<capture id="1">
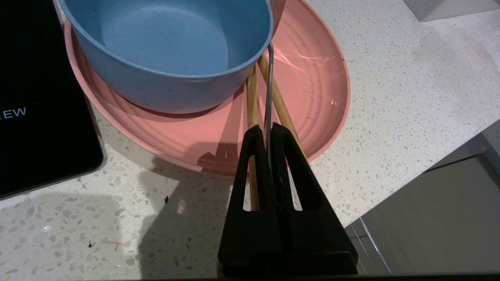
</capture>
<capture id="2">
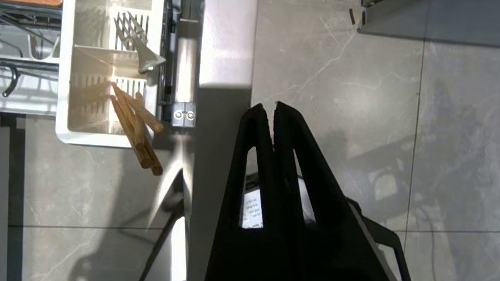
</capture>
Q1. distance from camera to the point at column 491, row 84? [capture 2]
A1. 1010 millimeters.

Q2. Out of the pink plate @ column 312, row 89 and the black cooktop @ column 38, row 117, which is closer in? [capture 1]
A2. The black cooktop.

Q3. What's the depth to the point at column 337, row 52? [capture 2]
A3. 949 millimeters.

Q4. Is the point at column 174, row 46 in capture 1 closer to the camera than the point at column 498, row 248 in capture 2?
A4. Yes.

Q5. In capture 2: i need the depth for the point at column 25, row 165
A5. 832 millimeters.

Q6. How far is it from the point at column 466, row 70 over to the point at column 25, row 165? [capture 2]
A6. 1166 millimeters.

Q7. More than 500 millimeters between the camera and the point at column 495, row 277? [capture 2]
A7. Yes.

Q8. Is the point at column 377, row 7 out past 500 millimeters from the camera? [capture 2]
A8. Yes.

